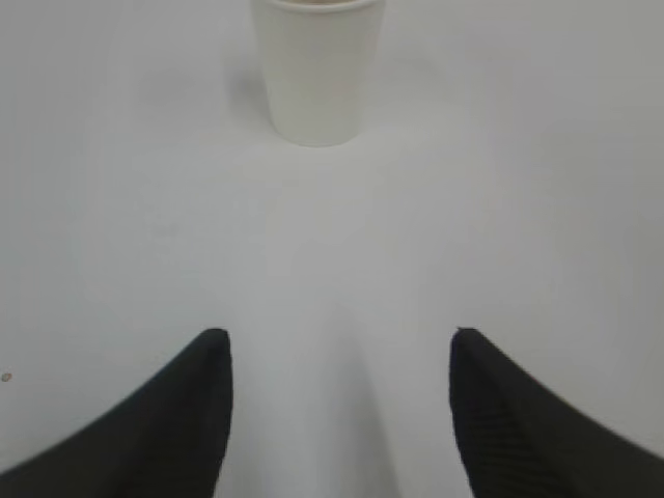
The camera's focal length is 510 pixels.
1. Range to the spot at pixel (217, 181)? Tell me briefly.
258 mm from the camera.
2. How far would I have to move to get from the spot at pixel (77, 376) to the spot at pixel (466, 25) in a straight line? Tell me briefly.
The distance is about 335 mm.
3. Find the depth of the spot at pixel (228, 173). Tell me briefly.
Close to 262 mm.
4. So which is further, the spot at pixel (310, 36) or the spot at pixel (466, 25)? Tell me briefly.
The spot at pixel (466, 25) is further.
5. closer one? the spot at pixel (422, 199) / the spot at pixel (77, 376)
Tell me briefly.
The spot at pixel (77, 376) is closer to the camera.
6. How far from the camera would you say the spot at pixel (348, 60) is? Tell me briefly.
About 241 mm.
